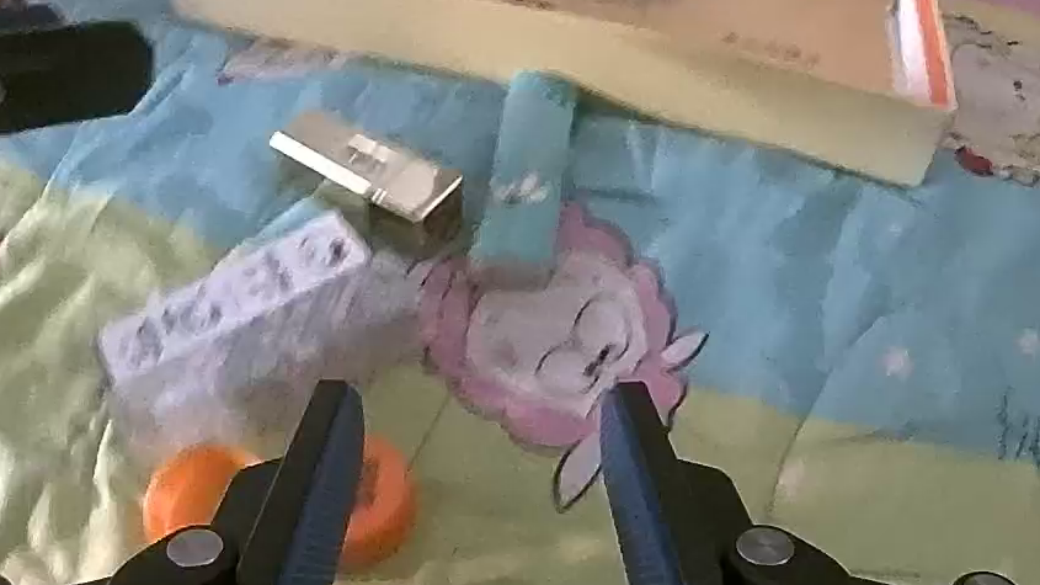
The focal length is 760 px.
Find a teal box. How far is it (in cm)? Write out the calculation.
Location: (527, 175)
Endpoints: (490, 174), (568, 193)
Apparent size = sqrt((568 - 490)^2 + (193 - 174)^2) = 80 px
True size: about 2.3 cm
Distance from the camera = focal length * true size / apparent size = 760 * 2.3 / 80 = 21.8 cm
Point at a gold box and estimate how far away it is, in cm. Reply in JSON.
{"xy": [379, 175], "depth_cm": 21.0}
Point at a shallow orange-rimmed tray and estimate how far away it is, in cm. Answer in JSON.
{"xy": [539, 40], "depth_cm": 24.1}
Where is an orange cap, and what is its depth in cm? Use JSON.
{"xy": [385, 508], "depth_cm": 14.6}
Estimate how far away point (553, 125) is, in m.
0.234
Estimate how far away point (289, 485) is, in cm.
9.0
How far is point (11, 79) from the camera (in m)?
0.111
